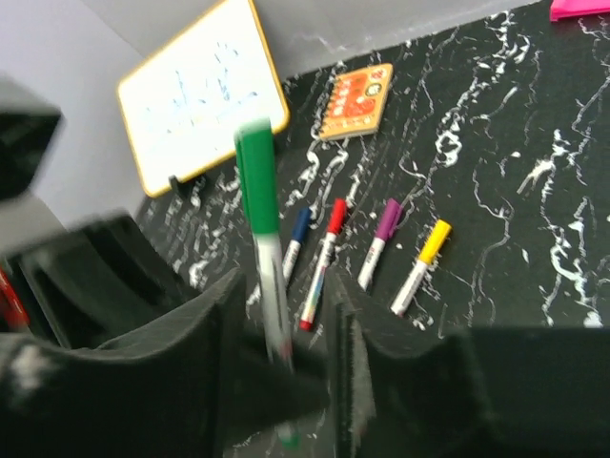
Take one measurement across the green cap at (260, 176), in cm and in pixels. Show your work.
True size ≈ 1.3 cm
Endpoints: (240, 178), (275, 176)
Size in the image = √((275 - 240)² + (178 - 176)²) = 35 px
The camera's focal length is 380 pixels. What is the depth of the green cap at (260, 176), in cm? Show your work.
Depth = focal length × true size / size in the image = 380 × 1.3 / 35 = 14.1 cm
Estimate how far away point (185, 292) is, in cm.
16.6
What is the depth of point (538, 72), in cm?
34.4
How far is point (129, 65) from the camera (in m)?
0.704
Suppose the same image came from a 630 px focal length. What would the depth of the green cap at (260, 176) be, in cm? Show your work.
Depth = focal length × true size / size in the image = 630 × 1.3 / 35 = 23.4 cm
